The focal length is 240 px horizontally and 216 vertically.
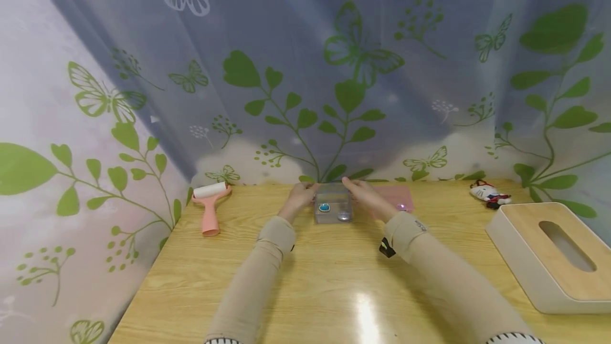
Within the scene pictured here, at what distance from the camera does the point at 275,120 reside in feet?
1.93

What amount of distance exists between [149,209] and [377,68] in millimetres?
654

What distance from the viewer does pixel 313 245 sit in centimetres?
61.1

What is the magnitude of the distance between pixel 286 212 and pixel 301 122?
0.793 feet

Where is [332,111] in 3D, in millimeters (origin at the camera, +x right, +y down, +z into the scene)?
(60, -153, 544)

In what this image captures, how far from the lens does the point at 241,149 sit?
686mm

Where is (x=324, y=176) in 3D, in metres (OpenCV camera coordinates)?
(0.060, 0.014, 0.743)

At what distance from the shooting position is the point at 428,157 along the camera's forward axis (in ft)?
2.09

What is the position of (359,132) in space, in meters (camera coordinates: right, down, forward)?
(0.133, -0.108, 0.594)

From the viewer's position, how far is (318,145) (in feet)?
2.09

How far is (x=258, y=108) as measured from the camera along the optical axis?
565 mm

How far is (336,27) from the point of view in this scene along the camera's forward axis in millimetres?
432

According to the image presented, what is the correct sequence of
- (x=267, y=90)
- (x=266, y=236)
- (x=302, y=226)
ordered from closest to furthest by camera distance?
(x=266, y=236) → (x=267, y=90) → (x=302, y=226)

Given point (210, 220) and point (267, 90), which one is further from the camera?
point (210, 220)

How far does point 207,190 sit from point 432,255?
25.14 inches

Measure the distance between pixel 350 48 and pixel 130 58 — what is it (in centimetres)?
47.1

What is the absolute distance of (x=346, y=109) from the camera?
0.54 m

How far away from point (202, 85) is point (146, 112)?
8.15 inches

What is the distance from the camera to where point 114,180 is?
53.0 centimetres

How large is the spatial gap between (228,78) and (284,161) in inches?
11.36

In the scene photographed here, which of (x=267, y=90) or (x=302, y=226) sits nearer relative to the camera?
(x=267, y=90)

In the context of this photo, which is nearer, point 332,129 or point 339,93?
point 339,93

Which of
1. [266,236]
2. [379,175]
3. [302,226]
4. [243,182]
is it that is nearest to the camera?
[266,236]
